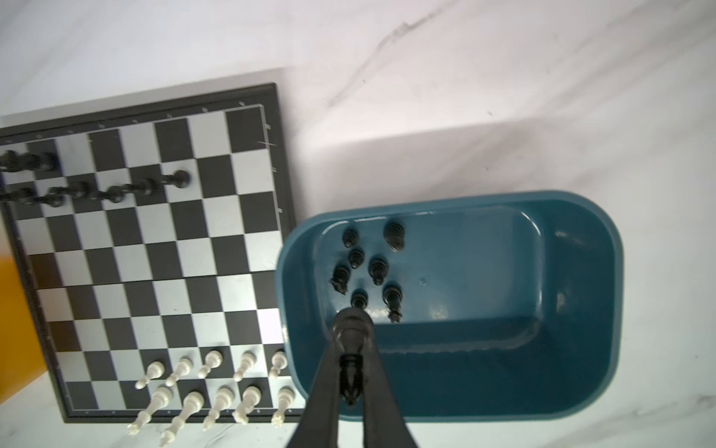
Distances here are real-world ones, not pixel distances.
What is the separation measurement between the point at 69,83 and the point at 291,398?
38.0 cm

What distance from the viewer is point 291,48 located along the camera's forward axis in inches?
9.09

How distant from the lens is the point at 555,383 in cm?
20.4

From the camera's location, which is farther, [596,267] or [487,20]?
[487,20]

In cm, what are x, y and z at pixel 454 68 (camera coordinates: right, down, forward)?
(9.3, -11.7, 22.0)

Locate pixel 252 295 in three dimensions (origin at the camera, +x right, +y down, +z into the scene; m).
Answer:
(-0.096, 0.077, 0.249)

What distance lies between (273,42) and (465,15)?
0.170m

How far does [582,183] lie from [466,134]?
4.33 inches

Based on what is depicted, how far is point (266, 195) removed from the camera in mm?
233

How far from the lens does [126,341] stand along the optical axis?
273 millimetres

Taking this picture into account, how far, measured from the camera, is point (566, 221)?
7.79 inches

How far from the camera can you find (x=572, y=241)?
20.1 cm

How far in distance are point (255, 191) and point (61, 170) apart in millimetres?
202

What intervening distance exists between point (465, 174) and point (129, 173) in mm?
320

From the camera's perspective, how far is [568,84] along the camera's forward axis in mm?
213

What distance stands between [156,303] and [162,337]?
3.6cm

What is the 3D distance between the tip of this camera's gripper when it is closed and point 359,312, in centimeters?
1.9

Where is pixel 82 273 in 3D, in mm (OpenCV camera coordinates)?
(-282, 61, 266)

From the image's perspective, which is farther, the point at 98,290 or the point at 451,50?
the point at 98,290

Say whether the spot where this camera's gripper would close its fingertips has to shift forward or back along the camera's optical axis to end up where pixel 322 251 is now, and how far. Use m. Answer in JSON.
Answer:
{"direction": "forward", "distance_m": 0.158}

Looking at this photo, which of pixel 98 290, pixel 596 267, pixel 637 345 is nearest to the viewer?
pixel 596 267

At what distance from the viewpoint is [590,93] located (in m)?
0.212

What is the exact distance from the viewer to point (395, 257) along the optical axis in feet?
0.809

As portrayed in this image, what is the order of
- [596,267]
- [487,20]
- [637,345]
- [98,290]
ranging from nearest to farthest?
[596,267]
[487,20]
[637,345]
[98,290]

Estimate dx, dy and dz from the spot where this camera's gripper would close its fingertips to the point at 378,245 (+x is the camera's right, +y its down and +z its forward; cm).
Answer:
(3.0, -2.0, 15.3)

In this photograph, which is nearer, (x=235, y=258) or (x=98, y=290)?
(x=235, y=258)

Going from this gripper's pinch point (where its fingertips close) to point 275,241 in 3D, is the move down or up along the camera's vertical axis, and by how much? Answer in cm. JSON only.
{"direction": "up", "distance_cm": 2.4}
